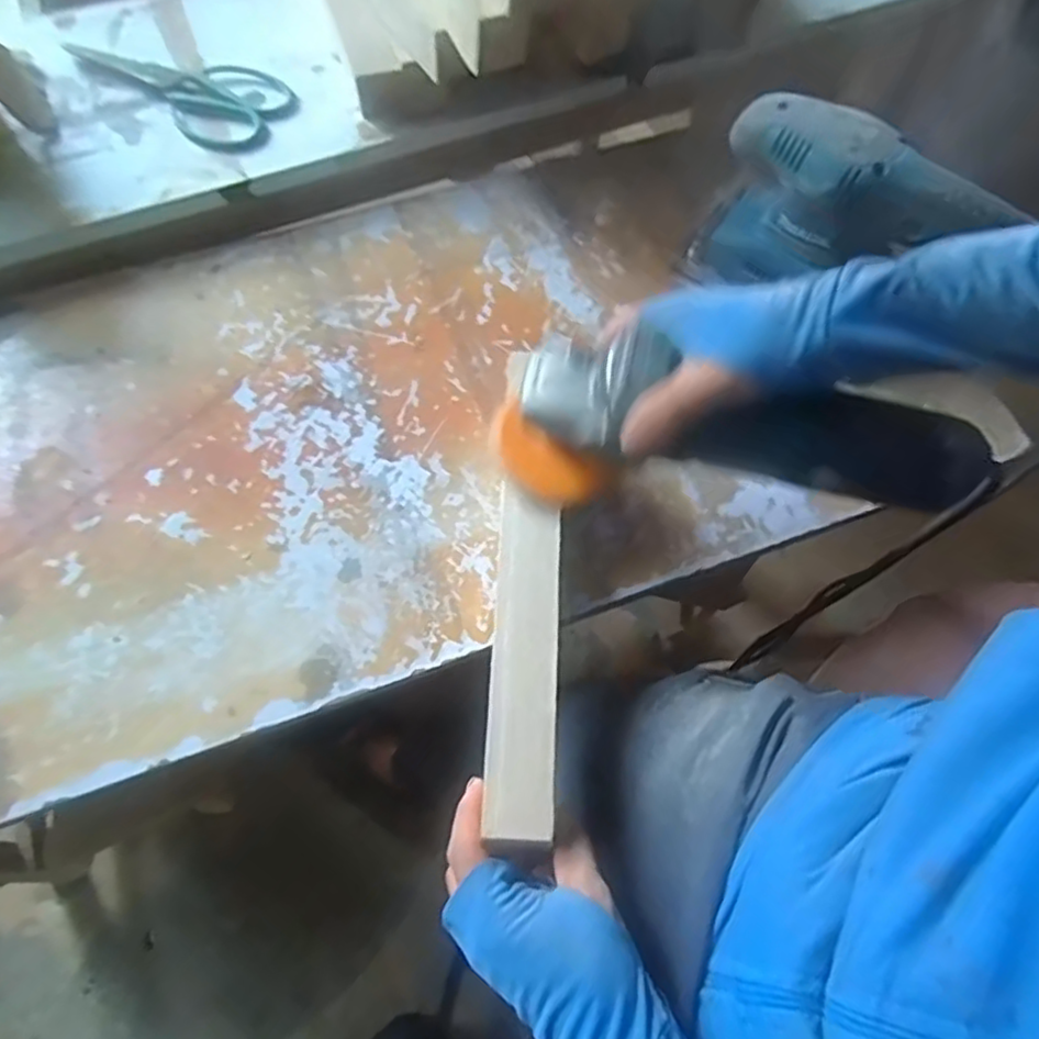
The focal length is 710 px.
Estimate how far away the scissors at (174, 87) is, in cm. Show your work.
Edges: (90, 70), (298, 98)
True span parallel to the image plane: about 19.8 cm
Span in the image = sqrt((298 - 90)^2 + (98 - 70)^2) = 210 px
Depth = focal length * true span / span in the image = 710 * 19.8 / 210 = 66.9 cm
